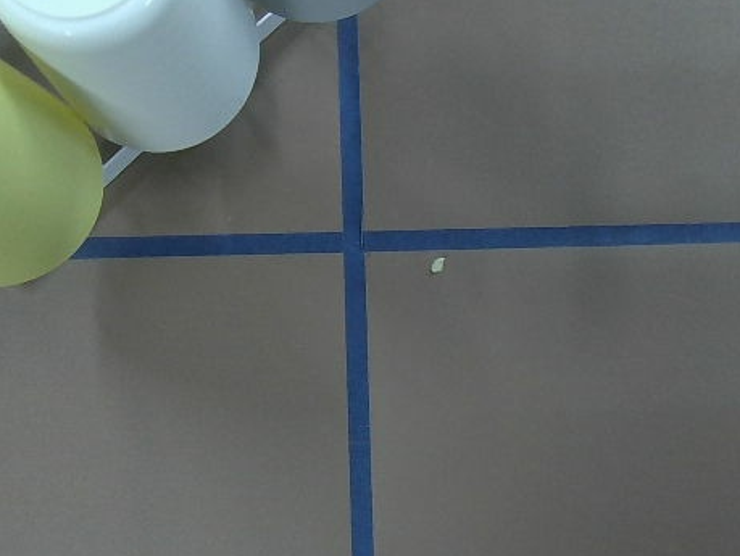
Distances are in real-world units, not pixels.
> The point at (x=428, y=500) and the point at (x=250, y=210): distance? No need to be exact. Say it as you would aloud.
Sixteen centimetres.
> Please tell me the depth of the point at (x=500, y=452) as seen from the camera. No need to be exact. Say it as you would aloud.
Thirty-four centimetres.
> Report the depth value at the point at (x=448, y=366). No need to be exact. Say it as you would aloud.
Thirty-four centimetres.
> Based on this photo, what's the distance between the point at (x=87, y=524) and the point at (x=426, y=329)? No need to be exact. Say it as you would aloud.
Seventeen centimetres.
> Distance from the point at (x=500, y=452) to the point at (x=589, y=131)? No need to be exact. Say it as you would aloud.
Sixteen centimetres.
